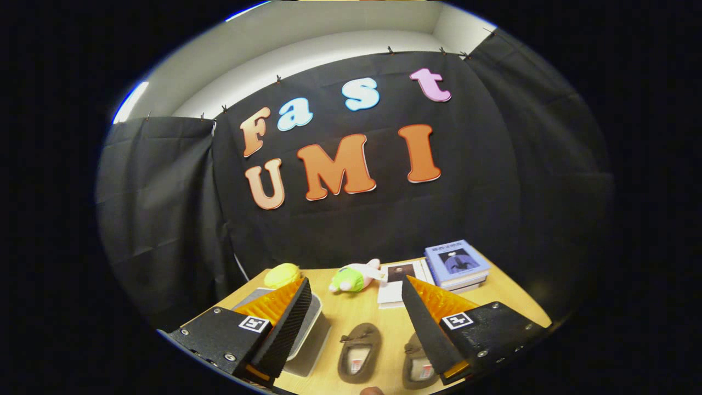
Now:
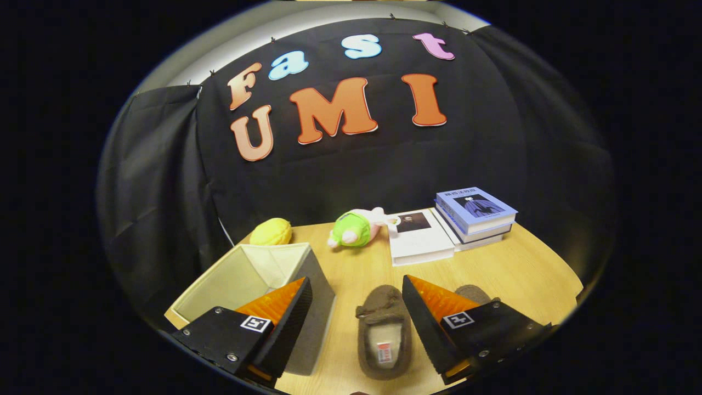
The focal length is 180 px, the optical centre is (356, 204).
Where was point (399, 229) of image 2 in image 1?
[389, 279]
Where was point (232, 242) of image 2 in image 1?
[247, 278]
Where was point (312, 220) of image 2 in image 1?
[318, 266]
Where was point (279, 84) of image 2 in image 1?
[287, 136]
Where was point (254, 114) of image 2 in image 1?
[266, 165]
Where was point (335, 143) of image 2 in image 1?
[338, 200]
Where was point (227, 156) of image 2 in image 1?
[243, 201]
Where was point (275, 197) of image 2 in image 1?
[287, 244]
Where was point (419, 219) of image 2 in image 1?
[408, 270]
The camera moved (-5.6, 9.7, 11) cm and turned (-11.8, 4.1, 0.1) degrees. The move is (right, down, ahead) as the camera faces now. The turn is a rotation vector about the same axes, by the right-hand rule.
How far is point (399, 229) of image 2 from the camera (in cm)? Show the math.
In image 1: (389, 279)
Lens distortion: too large to triangulate
Depth ~ 51.9 cm
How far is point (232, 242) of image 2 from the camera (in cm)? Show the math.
In image 1: (247, 278)
Lens distortion: too large to triangulate
Depth ~ 99.7 cm
